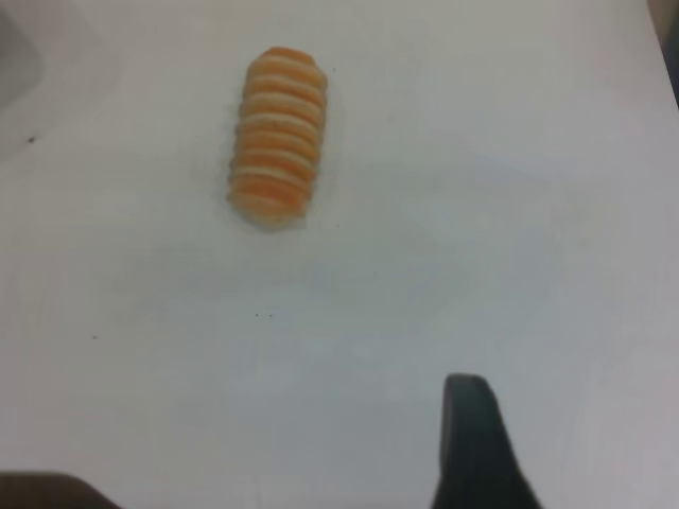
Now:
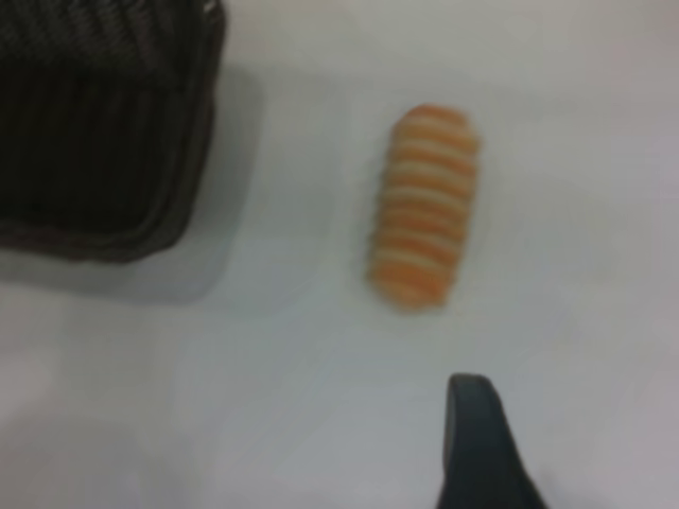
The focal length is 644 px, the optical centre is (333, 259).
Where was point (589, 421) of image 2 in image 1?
[435, 306]
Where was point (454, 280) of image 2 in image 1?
[313, 197]
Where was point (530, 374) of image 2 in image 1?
[384, 273]
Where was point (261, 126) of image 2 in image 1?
[125, 78]
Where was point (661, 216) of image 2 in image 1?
[484, 141]
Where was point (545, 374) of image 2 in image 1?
[397, 272]
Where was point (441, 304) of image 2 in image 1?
[302, 215]
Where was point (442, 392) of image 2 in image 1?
[308, 295]
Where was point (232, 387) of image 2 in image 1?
[107, 309]
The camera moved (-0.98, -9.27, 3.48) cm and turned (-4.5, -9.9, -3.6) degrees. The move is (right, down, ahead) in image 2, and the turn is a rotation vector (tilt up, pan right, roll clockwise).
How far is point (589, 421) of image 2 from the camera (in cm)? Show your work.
In image 1: (435, 306)
Lens distortion: small
Without the rotation = (435, 306) rotated by (4.5, 9.9, 3.6) degrees = (551, 266)
Shift in y = 266 − 421 = -155 px
Pixels from centre = 266 − 259 = 7 px
Depth = (focal length × move down − pixels from centre × move ahead) / shift = (644 × (-9.27) − 7 × 3.48) / (-155) = (-5969.88 − 24.36) / (-155) = -5994.24 / (-155) = 38.7 cm
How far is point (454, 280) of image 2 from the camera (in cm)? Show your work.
In image 1: (313, 197)
Lens distortion: small
Without the rotation = (313, 197) rotated by (4.5, 9.9, 3.6) degrees = (431, 147)
Shift in y = 147 − 280 = -133 px
Pixels from centre = 147 − 259 = -112 px
Depth = (focal length × move down − pixels from centre × move ahead) / shift = (644 × (-9.27) − (-112) × 3.48) / (-133) = (-5969.88 − (-389.76)) / (-133) = -5580.12 / (-133) = 42.0 cm
